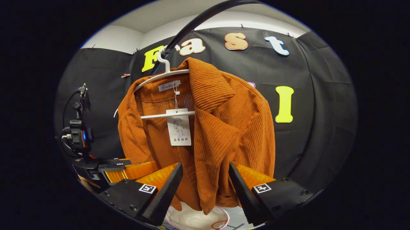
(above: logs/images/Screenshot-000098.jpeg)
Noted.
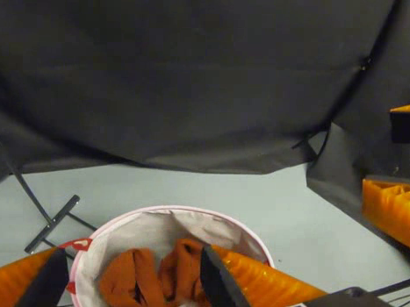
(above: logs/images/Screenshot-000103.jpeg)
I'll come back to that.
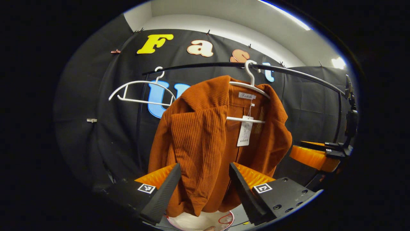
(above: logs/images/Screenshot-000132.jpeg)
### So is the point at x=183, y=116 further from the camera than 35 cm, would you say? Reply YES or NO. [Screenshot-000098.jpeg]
NO

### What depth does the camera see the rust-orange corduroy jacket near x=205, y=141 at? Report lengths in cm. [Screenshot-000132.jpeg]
18.8 cm

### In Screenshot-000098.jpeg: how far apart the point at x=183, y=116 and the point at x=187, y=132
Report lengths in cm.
3.9 cm

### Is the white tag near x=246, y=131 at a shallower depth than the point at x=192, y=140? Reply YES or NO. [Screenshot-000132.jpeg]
NO

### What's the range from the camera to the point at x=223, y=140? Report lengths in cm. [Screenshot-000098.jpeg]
11.8 cm

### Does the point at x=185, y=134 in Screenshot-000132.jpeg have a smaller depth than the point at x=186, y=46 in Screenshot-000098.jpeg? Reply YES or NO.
YES

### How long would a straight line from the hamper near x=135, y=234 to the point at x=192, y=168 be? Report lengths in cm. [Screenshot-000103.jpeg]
52.7 cm

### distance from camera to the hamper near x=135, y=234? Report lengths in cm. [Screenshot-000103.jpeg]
55.0 cm

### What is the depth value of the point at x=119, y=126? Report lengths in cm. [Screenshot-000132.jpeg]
64.2 cm

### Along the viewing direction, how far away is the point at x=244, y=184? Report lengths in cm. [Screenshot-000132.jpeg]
7.5 cm

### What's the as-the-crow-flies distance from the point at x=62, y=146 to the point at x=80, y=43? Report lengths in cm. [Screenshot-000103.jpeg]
48.1 cm

